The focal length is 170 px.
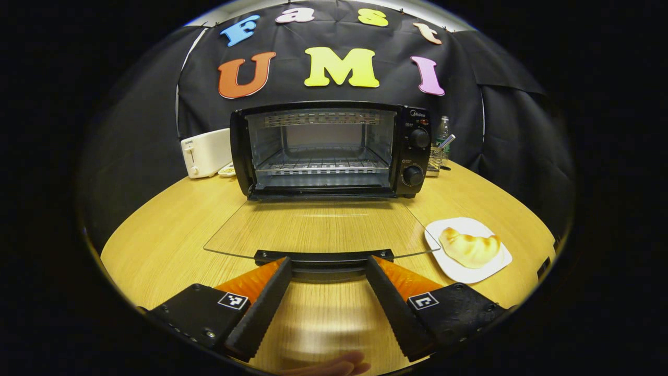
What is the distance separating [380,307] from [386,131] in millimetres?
274

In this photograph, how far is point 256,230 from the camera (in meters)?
0.214

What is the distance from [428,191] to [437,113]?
611 millimetres

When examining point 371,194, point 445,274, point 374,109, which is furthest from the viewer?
point 371,194

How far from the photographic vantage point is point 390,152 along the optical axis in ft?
0.817

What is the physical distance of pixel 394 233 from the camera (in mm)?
205

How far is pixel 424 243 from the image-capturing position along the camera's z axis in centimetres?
18.1

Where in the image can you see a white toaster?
(204, 152)

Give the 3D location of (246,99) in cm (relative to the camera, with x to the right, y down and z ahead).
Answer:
(-37.4, -45.8, 55.6)

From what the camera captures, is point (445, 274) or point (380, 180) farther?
point (380, 180)

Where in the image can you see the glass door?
(318,229)

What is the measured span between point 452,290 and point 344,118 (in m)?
0.274

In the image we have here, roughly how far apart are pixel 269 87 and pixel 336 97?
0.297m

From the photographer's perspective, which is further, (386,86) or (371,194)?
(386,86)

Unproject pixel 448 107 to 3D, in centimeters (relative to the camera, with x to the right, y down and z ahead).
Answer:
(60.6, -49.0, 59.4)

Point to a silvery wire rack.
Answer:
[322,167]

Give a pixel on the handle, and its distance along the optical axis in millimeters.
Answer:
(324, 258), 147 millimeters

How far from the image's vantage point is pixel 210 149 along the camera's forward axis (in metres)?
0.395

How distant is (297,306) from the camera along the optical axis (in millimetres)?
115

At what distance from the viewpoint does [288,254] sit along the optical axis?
15.3cm

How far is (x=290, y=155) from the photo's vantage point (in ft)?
1.421

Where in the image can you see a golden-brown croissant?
(469, 248)
